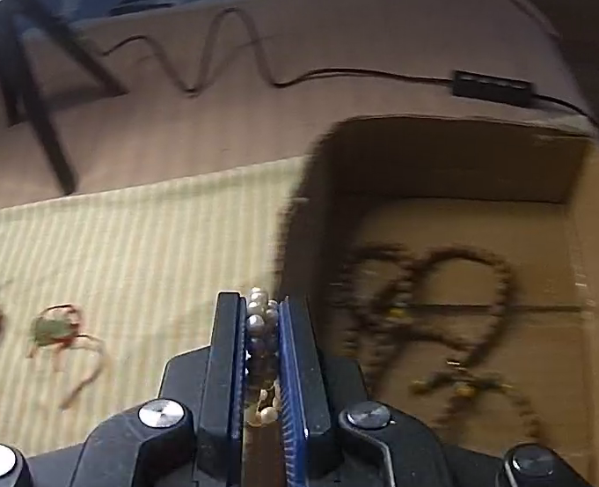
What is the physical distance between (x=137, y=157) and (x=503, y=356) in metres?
0.298

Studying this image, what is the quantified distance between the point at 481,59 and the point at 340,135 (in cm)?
20.9

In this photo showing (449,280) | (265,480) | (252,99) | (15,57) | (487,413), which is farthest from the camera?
(252,99)

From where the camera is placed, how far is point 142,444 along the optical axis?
7.6 centimetres

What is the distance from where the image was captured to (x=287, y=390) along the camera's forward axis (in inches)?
3.73

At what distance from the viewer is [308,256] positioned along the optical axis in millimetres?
293

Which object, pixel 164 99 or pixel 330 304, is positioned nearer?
pixel 330 304

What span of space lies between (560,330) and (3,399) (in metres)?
0.329

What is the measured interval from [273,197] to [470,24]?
0.886 ft

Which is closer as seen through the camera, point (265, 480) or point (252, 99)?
point (265, 480)

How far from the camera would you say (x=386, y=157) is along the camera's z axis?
319 mm

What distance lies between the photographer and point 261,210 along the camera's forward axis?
35.7 centimetres

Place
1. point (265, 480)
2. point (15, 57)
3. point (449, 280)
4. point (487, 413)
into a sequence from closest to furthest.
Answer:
1. point (265, 480)
2. point (487, 413)
3. point (449, 280)
4. point (15, 57)

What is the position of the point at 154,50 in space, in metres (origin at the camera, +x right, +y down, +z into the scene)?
(-0.141, -0.186, 0.490)

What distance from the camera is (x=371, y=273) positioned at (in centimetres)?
31.0

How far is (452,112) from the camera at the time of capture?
0.398m

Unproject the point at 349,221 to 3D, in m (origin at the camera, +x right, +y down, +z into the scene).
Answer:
(0.031, -0.013, 0.333)

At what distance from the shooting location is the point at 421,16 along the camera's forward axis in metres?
0.476

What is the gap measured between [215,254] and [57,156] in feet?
0.517

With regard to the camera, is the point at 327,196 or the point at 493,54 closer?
the point at 327,196

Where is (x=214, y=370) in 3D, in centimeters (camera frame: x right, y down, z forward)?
(-1.5, 2.3, 9.4)

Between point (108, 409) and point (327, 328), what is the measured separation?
0.131 m

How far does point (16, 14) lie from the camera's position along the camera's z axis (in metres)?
0.339
